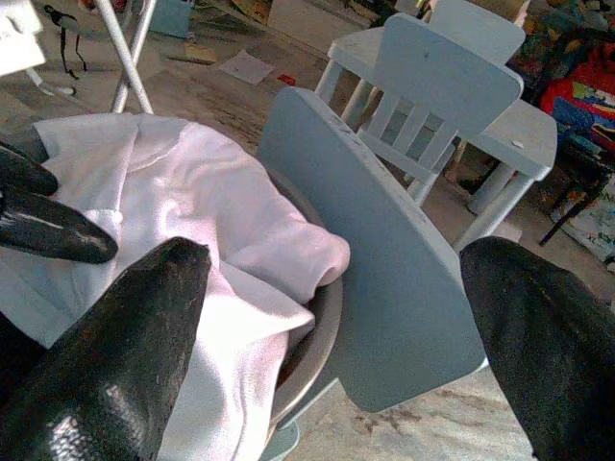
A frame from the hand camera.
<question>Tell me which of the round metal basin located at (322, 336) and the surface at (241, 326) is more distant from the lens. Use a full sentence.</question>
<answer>Comparing the surface at (241, 326) and the round metal basin located at (322, 336), the more distant object is the round metal basin located at (322, 336).</answer>
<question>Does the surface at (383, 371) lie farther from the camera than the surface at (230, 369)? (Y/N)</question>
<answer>Y</answer>
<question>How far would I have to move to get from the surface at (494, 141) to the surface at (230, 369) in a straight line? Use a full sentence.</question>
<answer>A straight line from the surface at (494, 141) to the surface at (230, 369) would be 100.1 cm long.</answer>
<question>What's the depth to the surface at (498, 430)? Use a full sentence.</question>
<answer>The surface at (498, 430) has a depth from the camera of 94.6 cm.</answer>
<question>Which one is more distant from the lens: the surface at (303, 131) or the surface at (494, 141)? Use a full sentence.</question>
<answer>Ranking the surface at (303, 131) and the surface at (494, 141) by depth, the farther comes out as the surface at (494, 141).</answer>
